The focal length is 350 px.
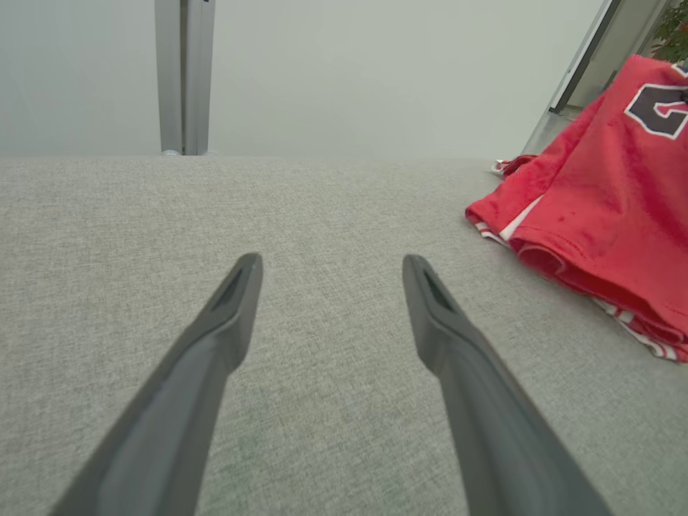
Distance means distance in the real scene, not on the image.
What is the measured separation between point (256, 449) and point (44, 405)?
7.7cm

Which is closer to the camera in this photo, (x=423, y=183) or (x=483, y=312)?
(x=483, y=312)

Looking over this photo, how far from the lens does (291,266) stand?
20.5cm

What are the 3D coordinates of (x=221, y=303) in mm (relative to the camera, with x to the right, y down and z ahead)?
(-30, 11, 85)

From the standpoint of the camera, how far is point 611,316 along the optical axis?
0.258m

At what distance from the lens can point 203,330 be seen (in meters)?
0.075

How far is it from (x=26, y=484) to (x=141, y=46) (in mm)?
542

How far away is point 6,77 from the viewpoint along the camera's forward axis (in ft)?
1.292

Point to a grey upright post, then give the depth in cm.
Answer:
[183, 72], 50.9 cm

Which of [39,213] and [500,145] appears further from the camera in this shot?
[500,145]

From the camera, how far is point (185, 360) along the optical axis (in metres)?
0.069

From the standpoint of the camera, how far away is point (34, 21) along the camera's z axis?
14.79 inches

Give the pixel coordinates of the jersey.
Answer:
[623,201]

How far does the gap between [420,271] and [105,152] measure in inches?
23.56

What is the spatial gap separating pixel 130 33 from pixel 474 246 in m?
0.517

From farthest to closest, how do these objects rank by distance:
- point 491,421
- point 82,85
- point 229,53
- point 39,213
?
point 229,53 → point 82,85 → point 39,213 → point 491,421

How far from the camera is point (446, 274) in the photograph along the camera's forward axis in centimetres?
23.9

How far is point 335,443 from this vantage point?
13.6 centimetres

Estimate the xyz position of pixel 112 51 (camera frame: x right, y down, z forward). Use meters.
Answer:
(-0.316, -0.283, 0.437)
